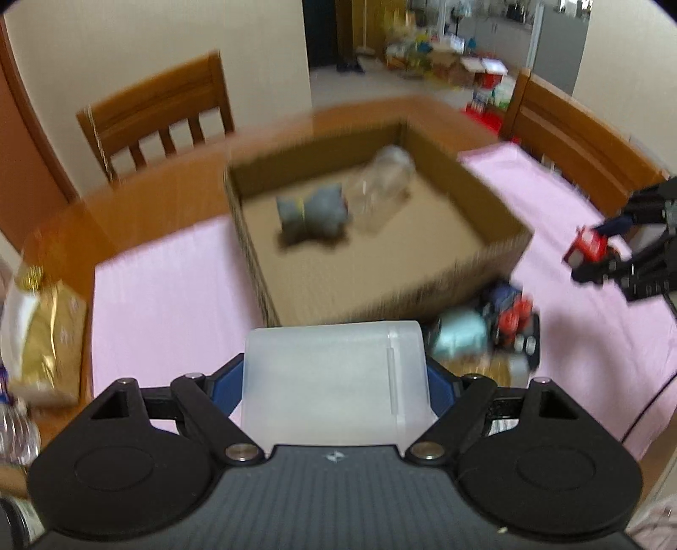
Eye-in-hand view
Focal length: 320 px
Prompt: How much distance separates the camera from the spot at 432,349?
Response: 26.0 centimetres.

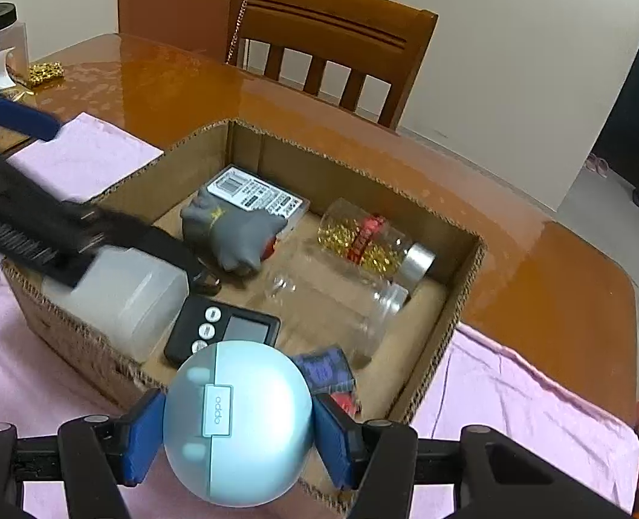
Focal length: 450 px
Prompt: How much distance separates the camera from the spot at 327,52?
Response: 78.8 centimetres.

